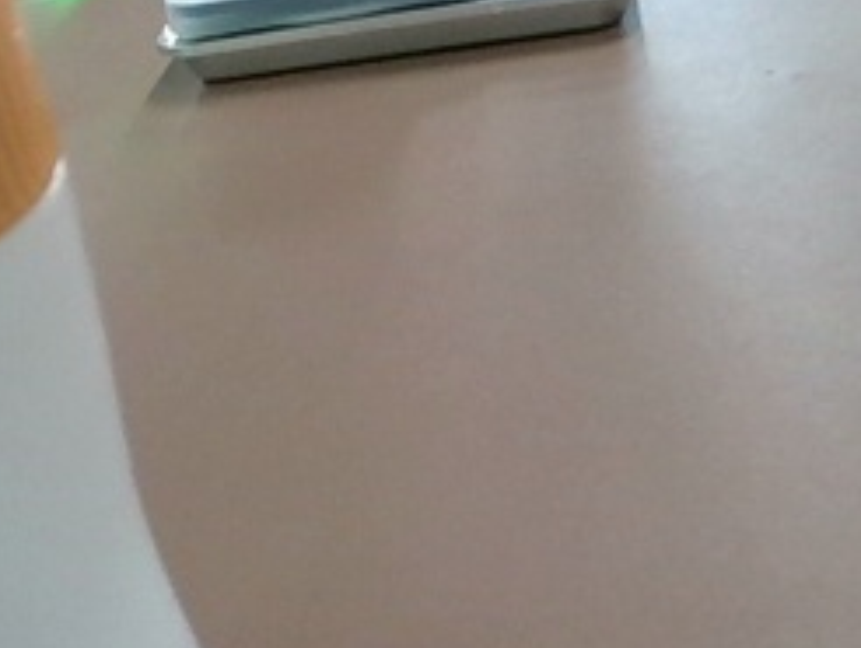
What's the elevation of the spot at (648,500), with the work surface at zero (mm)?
Roughly 0 mm.

